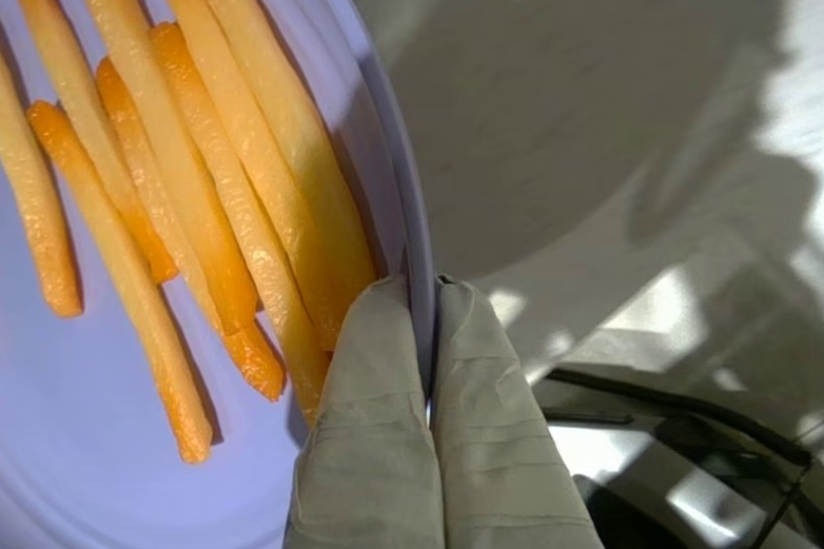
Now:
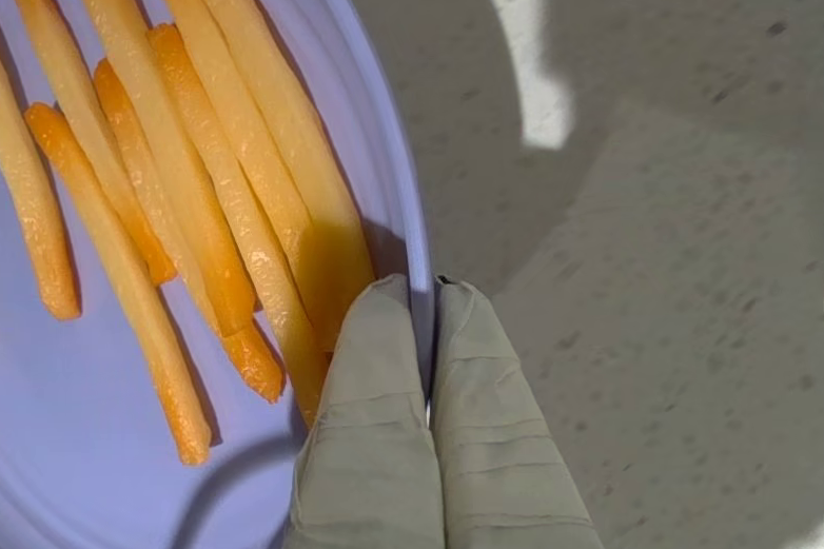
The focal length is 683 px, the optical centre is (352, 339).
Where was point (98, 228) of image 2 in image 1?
moved
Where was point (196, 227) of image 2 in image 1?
moved
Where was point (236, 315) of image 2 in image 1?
moved
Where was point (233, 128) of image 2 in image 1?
moved
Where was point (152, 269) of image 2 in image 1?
moved
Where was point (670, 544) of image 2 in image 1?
out of view
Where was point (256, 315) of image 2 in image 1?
moved
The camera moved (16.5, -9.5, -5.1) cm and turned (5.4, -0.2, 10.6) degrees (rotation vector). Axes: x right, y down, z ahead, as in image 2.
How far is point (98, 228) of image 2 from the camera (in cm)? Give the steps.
Match in image 1: it moved, so can't triangulate
Estimated depth: about 16.8 cm
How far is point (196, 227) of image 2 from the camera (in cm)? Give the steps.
Match in image 1: it moved, so can't triangulate
Estimated depth: about 15.4 cm
